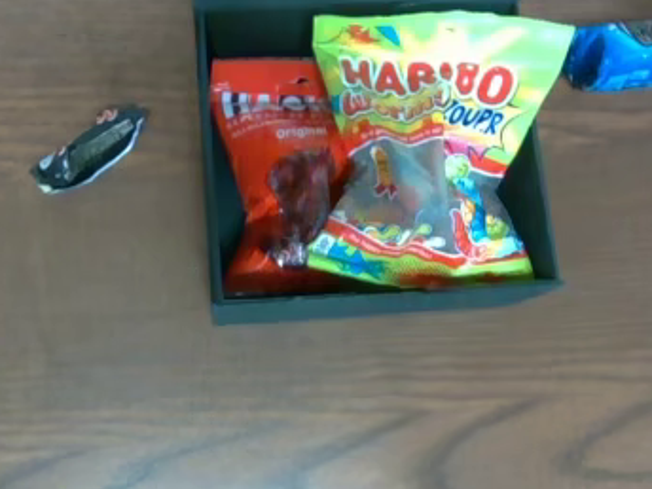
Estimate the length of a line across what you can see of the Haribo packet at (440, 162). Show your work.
True size: about 15.5 cm
Endpoints: (438, 287), (443, 14)
Apparent size = sqrt((443 - 438)^2 + (287 - 14)^2) = 273 px
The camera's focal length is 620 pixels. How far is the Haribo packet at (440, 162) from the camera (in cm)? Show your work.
Depth = focal length * true size / apparent size = 620 * 15.5 / 273 = 35.2 cm
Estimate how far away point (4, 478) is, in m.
0.39
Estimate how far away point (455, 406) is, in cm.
41.3
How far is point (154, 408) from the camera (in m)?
0.40
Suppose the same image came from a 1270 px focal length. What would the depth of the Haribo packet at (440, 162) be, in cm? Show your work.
Depth = focal length * true size / apparent size = 1270 * 15.5 / 273 = 72.1 cm
